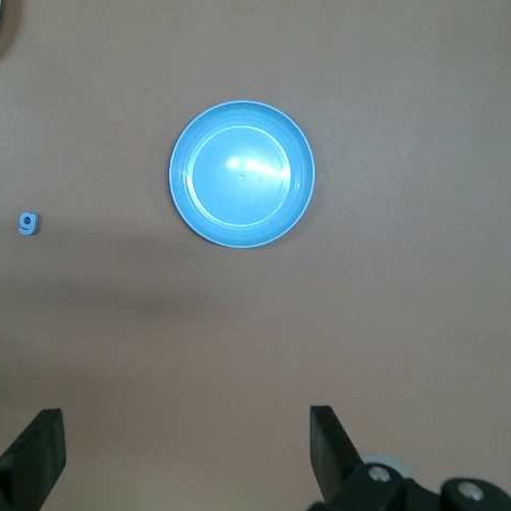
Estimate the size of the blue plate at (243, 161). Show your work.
Actual size: about 19.7 cm
Opposite edges: (242, 100), (242, 247)
Apparent size = 247 - 100 = 147 px
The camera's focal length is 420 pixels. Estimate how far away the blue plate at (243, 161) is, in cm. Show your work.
Distance = focal length * actual size / apparent size = 420 * 19.7 / 147 = 56.3 cm
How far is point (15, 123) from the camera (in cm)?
58.9
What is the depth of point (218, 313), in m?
0.620
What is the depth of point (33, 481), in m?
0.123
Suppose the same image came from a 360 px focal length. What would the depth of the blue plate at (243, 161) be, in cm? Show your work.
Distance = focal length * actual size / apparent size = 360 * 19.7 / 147 = 48.2 cm
